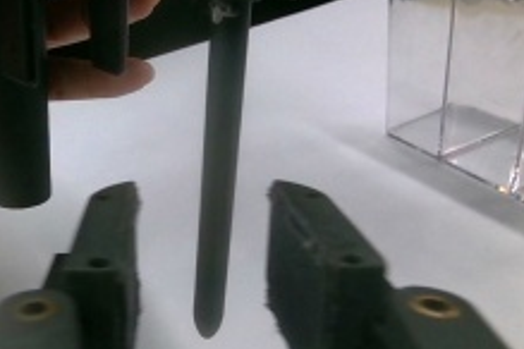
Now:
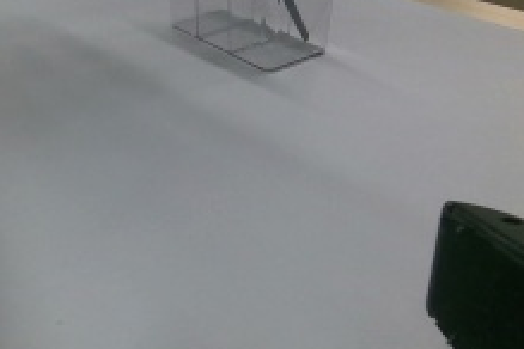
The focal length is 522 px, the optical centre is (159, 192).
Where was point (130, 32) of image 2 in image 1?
[321, 142]
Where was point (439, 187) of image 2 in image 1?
out of view
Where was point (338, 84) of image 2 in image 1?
out of view
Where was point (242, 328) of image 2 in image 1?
out of view
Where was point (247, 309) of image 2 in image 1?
out of view
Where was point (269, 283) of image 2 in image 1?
out of view
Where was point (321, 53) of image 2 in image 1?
out of view
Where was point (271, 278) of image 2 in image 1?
out of view
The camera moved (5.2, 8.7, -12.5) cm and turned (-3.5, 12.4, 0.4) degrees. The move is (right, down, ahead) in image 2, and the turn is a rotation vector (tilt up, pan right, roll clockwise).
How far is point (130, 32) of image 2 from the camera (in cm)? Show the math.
Same point in image 1: (321, 142)
Lens distortion: small
Corrected for the turn = (321, 142) rotated by (3.5, -12.4, -0.4) degrees = (203, 112)
Shift in y = 112 - 32 = 80 px
Pixels from centre = 112 - 192 = -80 px
Depth = (focal length * move down - pixels from centre * move ahead) / shift = (522 * 8.7 - (-80) * (-12.5)) / 80 = (4541.4 - 1000) / 80 = 3541.4 / 80 = 44.3 cm
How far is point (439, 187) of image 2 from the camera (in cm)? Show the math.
Same point in image 1: out of view, so can't triangulate
Estimated depth: about 24.5 cm
